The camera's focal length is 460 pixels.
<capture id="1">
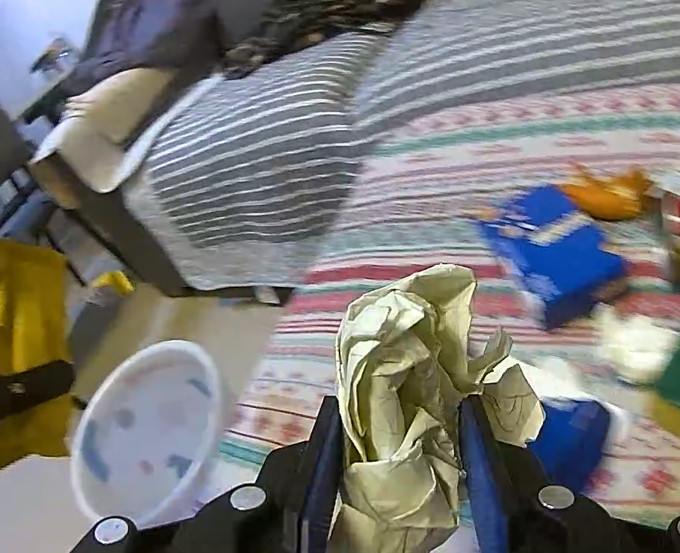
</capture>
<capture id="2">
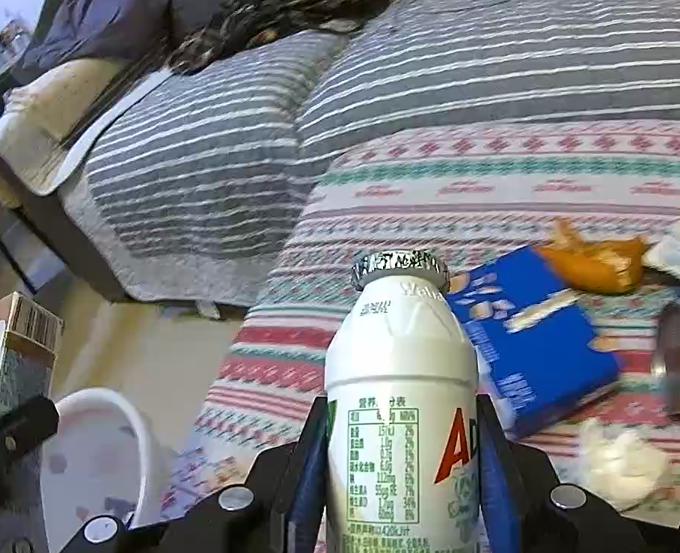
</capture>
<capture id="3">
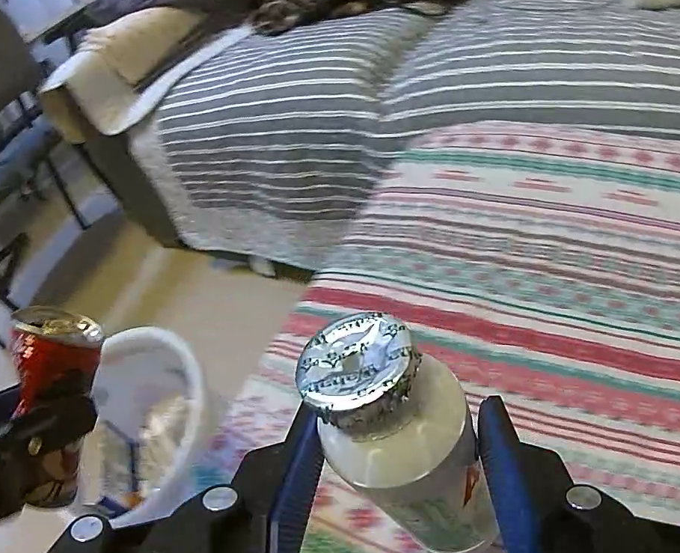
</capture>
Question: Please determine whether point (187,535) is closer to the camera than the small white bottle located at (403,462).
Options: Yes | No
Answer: Yes

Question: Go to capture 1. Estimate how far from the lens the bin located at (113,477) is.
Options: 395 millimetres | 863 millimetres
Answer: 395 millimetres

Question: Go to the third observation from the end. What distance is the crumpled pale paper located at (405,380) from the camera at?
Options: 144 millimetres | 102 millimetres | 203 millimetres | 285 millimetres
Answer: 102 millimetres

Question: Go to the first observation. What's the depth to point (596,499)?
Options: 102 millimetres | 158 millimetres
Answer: 158 millimetres

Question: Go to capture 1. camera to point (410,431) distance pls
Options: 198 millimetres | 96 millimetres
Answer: 96 millimetres

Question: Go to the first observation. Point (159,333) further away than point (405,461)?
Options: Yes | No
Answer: Yes

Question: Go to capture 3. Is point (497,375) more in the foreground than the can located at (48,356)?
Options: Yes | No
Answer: No

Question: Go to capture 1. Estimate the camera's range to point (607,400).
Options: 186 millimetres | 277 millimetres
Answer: 186 millimetres

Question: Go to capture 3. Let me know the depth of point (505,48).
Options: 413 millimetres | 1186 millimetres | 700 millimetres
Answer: 413 millimetres

